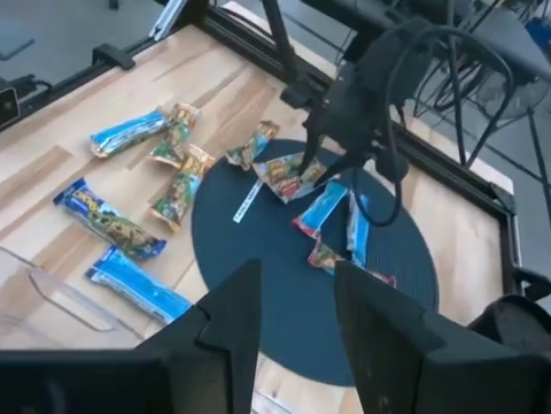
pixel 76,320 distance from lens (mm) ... 344
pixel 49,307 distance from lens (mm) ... 341
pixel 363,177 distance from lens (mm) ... 642
